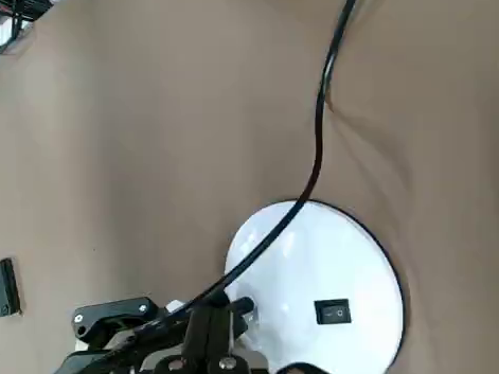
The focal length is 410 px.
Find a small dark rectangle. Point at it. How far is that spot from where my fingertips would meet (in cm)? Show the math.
Where the fingertips would meet: at (215, 326), depth: about 15.6 cm
Small dark rectangle: at (332, 310), depth: about 27.0 cm
Forward = object depth - fingertip depth = 27.0 - 15.6 = 11.4 cm
Right of the fingertips: about 7.1 cm
Down from the fingertips: about 3.0 cm
Distance = sqrt(forward^2 + right^2 + down^2) = sqrt(11.4^2 + 7.1^2 + 3.0^2) = 13.8 cm
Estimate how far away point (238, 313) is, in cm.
28.9
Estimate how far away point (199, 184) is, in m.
0.36
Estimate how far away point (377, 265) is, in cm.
25.6
